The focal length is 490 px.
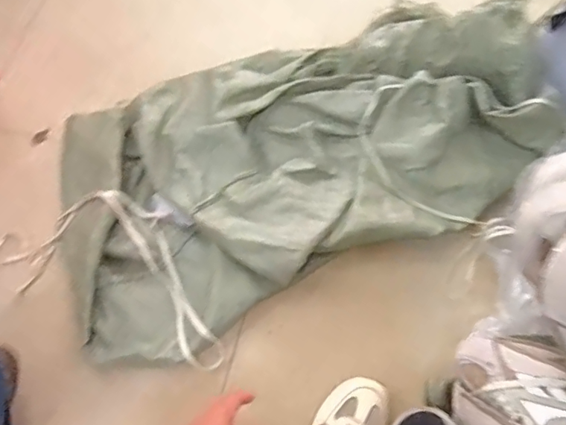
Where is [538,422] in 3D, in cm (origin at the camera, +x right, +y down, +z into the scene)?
(24.5, 20.1, 44.7)

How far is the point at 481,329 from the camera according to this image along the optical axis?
65.6 centimetres

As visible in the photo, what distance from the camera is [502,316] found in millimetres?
667

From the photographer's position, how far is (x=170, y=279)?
747mm

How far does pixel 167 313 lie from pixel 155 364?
0.075m

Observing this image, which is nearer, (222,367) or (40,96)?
(222,367)

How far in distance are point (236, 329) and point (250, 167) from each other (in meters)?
0.272

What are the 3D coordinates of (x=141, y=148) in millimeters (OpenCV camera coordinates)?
(-241, -109, 847)

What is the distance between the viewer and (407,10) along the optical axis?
0.913m

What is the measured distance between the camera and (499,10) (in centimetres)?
84.7

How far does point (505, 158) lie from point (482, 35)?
0.698 ft

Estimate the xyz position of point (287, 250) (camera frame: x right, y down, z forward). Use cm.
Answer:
(0.8, 5.8, 72.5)

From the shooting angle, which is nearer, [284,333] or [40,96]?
[284,333]

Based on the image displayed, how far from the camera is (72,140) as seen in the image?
2.861ft

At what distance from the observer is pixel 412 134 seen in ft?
2.605

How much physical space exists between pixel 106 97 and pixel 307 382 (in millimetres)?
619

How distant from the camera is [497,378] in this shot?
51.3 centimetres

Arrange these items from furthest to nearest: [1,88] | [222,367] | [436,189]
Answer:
[1,88]
[436,189]
[222,367]

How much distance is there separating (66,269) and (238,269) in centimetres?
27.8

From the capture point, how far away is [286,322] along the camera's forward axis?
75.8 cm

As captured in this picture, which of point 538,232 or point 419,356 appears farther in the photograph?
point 419,356

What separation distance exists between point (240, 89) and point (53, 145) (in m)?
0.347

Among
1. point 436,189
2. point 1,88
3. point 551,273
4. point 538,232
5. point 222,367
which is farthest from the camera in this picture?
point 1,88
